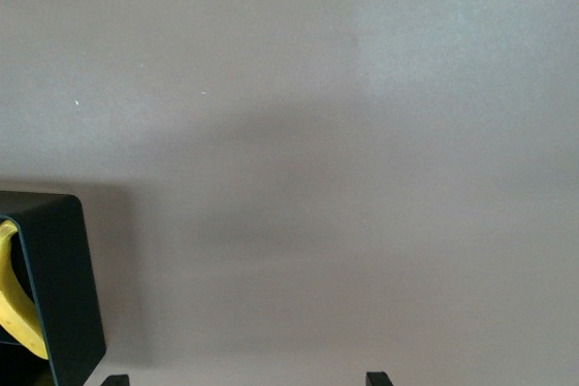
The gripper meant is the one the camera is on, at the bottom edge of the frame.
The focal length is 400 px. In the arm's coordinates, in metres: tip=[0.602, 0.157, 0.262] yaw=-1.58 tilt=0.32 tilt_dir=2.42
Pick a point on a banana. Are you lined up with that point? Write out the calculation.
Banana: pixel (1, 295)
Going straight down, the gripper lands at: (315, 205)
Offset right in the picture: about -0.347 m
Offset up in the picture: about -0.107 m
Picture right, in the arm's axes = (cos(yaw), sin(yaw)) = (cos(-1.58), sin(-1.58)) = (-0.009, -1.000)
Picture up, in the arm's axes = (-sin(yaw), cos(yaw)) = (1.000, -0.009)
Move = offset right * picture right + offset up * picture up = -0.347 * (-0.009, -1.000) + (-0.107) * (1.000, -0.009) = (-0.104, 0.348) m
Target = tip + move = (0.602, 0.157) + (-0.104, 0.348) = (0.498, 0.505) m
Distance to move = sqrt((-0.104)^2 + 0.348^2) = 0.363 m
Lined up (within 0.02 m)? 0.363 >= 0.02, so no
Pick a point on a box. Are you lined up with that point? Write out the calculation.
Box: pixel (71, 295)
Going straight down, the gripper lands at: (315, 205)
Offset right in the picture: about -0.255 m
Offset up in the picture: about -0.098 m
Picture right, in the arm's axes = (cos(yaw), sin(yaw)) = (cos(-1.58), sin(-1.58)) = (-0.009, -1.000)
Picture up, in the arm's axes = (-sin(yaw), cos(yaw)) = (1.000, -0.009)
Move = offset right * picture right + offset up * picture up = -0.255 * (-0.009, -1.000) + (-0.098) * (1.000, -0.009) = (-0.096, 0.256) m
Target = tip + move = (0.602, 0.157) + (-0.096, 0.256) = (0.506, 0.413) m
Distance to move = sqrt((-0.096)^2 + 0.256^2) = 0.273 m
Lined up (within 0.02 m)? 0.273 >= 0.02, so no
